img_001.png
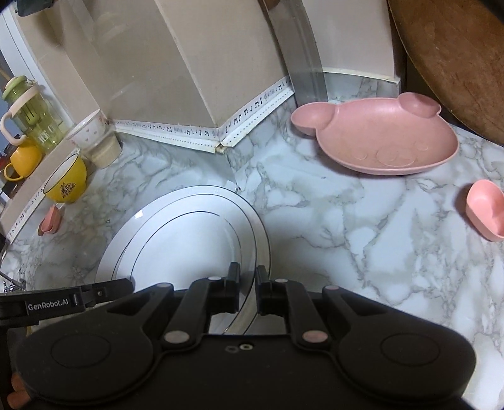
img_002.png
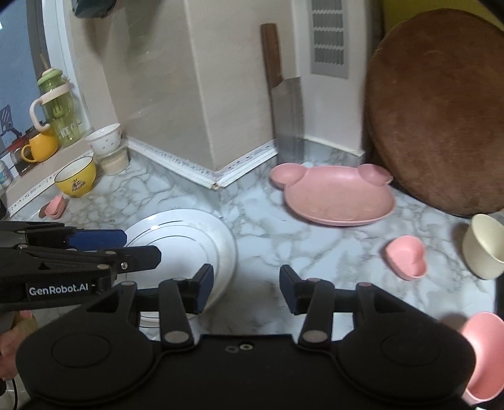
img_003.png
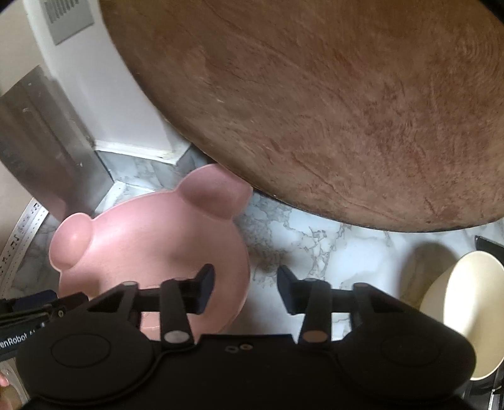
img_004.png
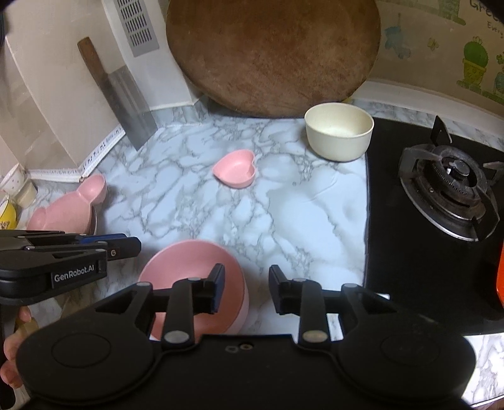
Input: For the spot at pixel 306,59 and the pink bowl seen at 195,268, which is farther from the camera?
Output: the spot at pixel 306,59
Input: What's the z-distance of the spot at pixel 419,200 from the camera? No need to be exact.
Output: 26cm
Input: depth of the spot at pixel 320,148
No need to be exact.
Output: 34cm
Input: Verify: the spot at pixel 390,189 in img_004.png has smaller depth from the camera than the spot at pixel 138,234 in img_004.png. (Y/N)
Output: Y
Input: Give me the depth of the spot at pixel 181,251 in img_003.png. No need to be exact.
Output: 21cm
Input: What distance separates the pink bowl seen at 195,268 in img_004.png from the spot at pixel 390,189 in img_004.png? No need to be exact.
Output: 28cm
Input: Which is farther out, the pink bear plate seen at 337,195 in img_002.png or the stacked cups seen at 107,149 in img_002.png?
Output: the stacked cups
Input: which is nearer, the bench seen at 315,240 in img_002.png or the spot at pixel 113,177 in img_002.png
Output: the bench seen at 315,240 in img_002.png
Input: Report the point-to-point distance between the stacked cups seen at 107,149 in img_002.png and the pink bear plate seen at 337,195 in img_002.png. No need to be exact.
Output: 56cm
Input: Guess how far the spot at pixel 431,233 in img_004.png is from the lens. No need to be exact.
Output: 23cm
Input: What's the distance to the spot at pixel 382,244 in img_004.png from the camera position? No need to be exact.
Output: 24cm
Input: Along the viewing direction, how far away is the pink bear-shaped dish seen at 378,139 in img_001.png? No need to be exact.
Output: 26cm
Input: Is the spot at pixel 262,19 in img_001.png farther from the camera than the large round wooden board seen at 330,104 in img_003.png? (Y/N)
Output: Y
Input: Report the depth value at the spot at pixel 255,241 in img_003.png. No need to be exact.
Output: 22cm
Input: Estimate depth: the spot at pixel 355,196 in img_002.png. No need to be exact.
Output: 39cm
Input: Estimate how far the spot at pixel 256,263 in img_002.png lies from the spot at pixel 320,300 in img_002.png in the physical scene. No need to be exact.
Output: 24cm
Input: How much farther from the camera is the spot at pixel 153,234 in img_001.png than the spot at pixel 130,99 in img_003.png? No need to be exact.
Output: 5cm
